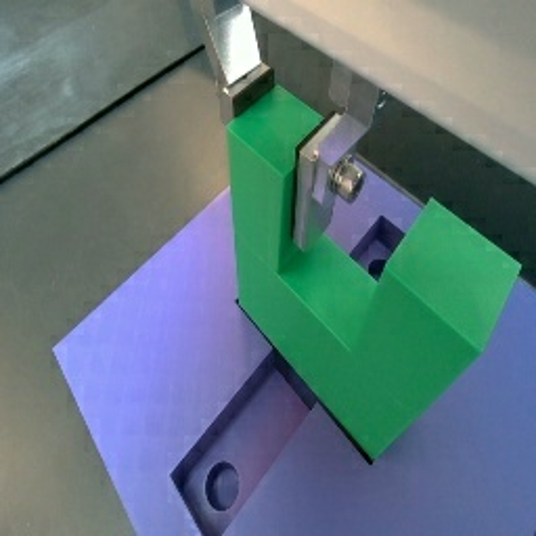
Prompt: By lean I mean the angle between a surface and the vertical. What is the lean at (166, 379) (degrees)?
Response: 88 degrees

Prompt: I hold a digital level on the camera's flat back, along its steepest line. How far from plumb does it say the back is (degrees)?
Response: 55 degrees

